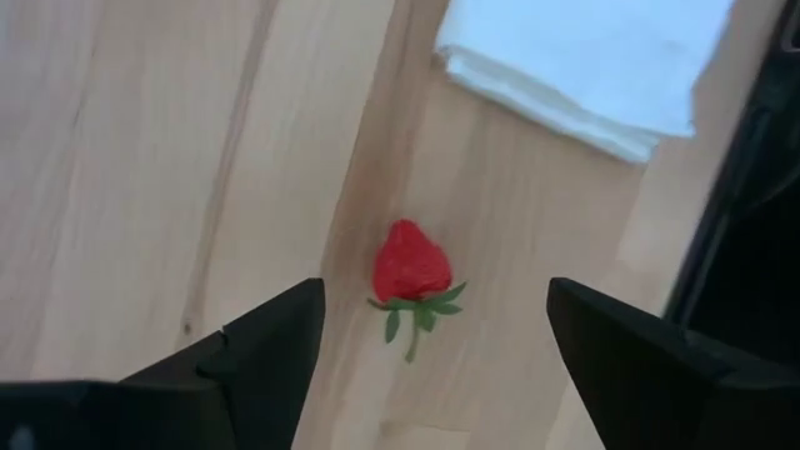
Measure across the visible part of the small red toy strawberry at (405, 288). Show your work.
Physical size: about 3.2 cm
Endpoints: (385, 310), (442, 251)
Size in pixels = sqrt((442 - 385)^2 + (310 - 251)^2) = 82 px
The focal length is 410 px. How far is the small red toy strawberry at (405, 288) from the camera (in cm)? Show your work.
Distance from the camera = focal length * physical size / size in pixels = 410 * 3.2 / 82 = 16.0 cm
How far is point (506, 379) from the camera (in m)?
0.201
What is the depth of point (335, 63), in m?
0.155
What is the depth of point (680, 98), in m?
0.175
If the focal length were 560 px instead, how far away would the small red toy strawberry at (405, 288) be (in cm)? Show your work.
Distance from the camera = focal length * physical size / size in pixels = 560 * 3.2 / 82 = 21.9 cm
